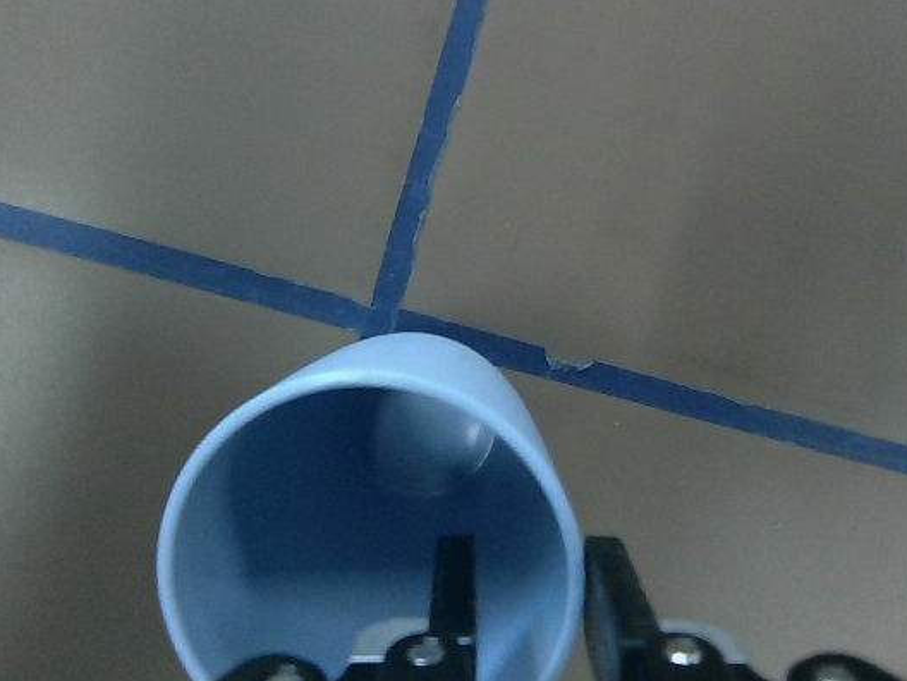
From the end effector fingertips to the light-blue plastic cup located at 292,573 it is 0.05 m.
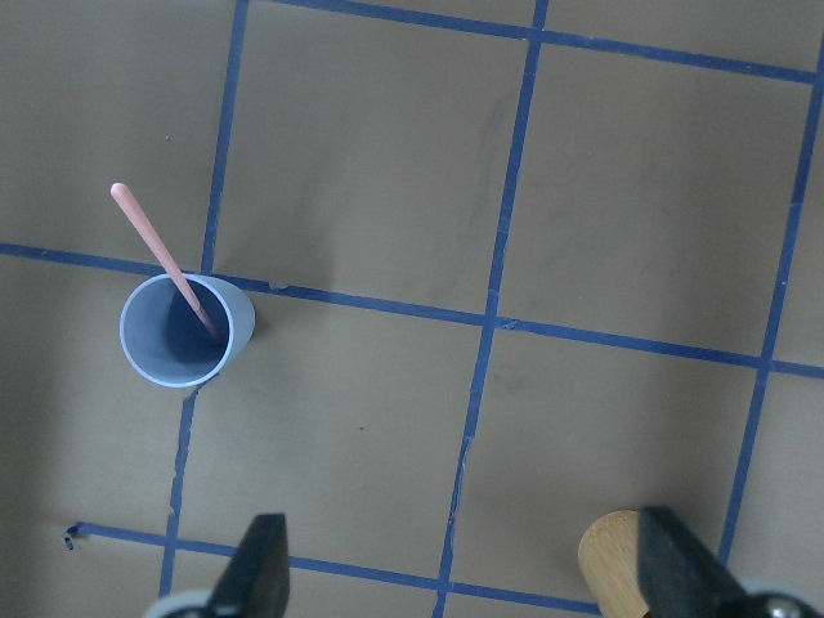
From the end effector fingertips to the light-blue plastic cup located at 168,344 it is 0.36 m.
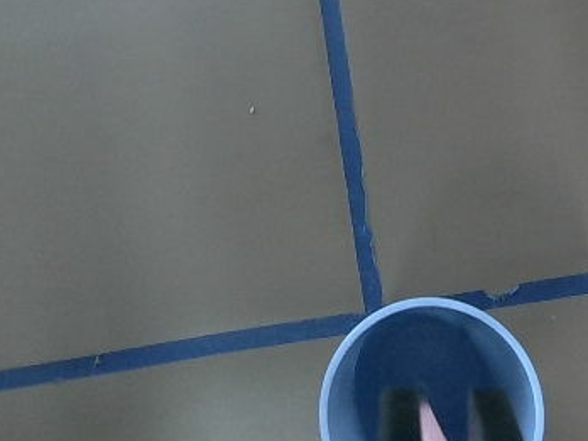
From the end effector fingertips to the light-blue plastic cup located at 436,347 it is 0.20 m.
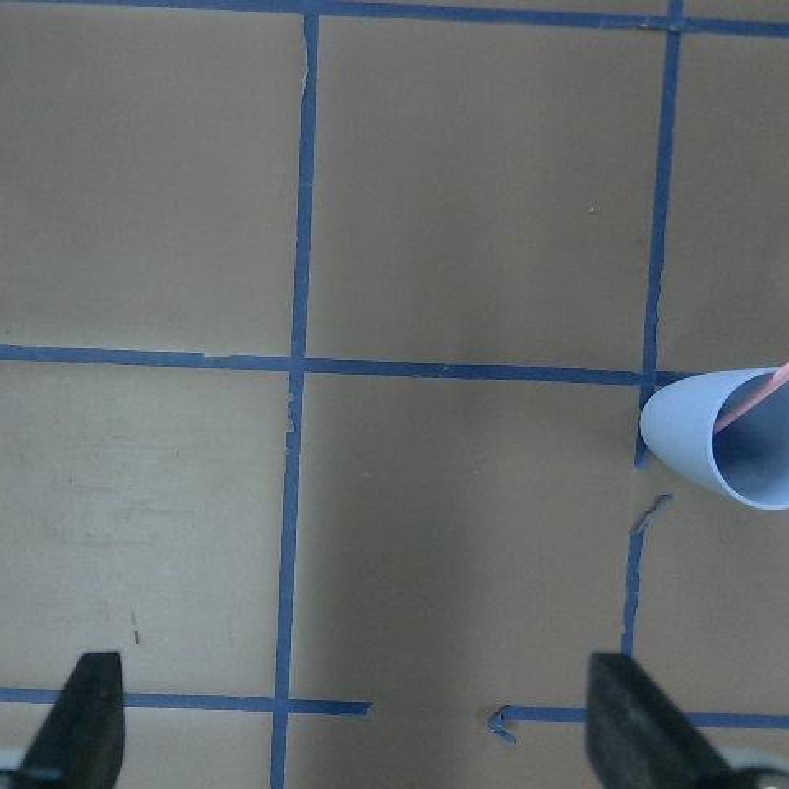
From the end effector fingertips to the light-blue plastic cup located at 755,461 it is 0.43 m.
